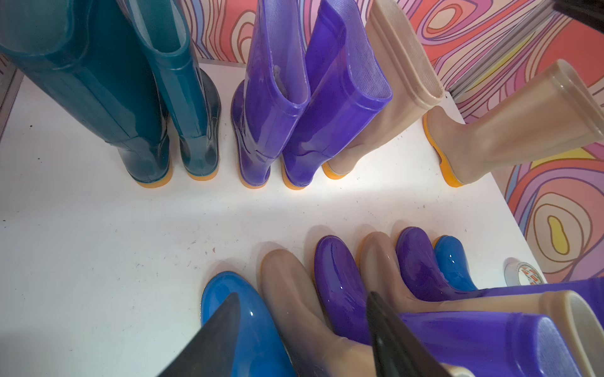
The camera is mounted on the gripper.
### For the fingers to point straight at the beige boot near (418, 90), how much horizontal and vertical travel is needed? Tell me briefly.
About 13.4 cm to the right and 6.9 cm up.

### Figure out the distance from the fingertips to the teal boot near (189, 93). Tell me briefly.
20.0 cm away.

### Which ways, and how much each, should the gripper shift so its fingertips land on the purple boot near (271, 96)? Reply in plain English.
2.7 cm to the left, 7.0 cm up and 13.5 cm forward in the gripper frame.

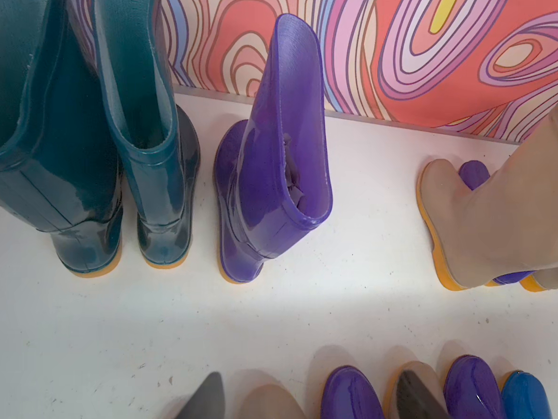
### Figure out the distance from the fingertips to the beige boot near (556, 210). Tell me briefly.
38.9 cm away.

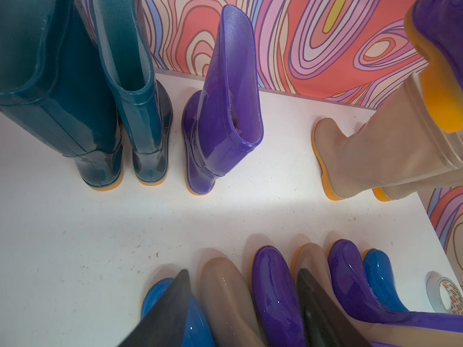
### Figure out the distance from the fingertips to the purple boot near (355, 295). Tell me briefly.
38.8 cm away.

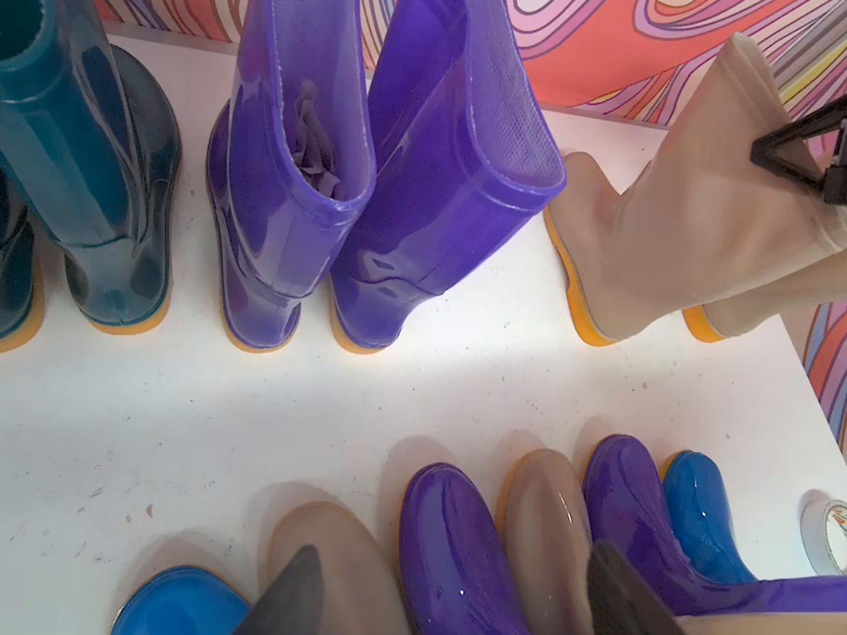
### Figure out the distance from the fingertips to the beige boot near (712, 228). Tell me briefly.
36.9 cm away.

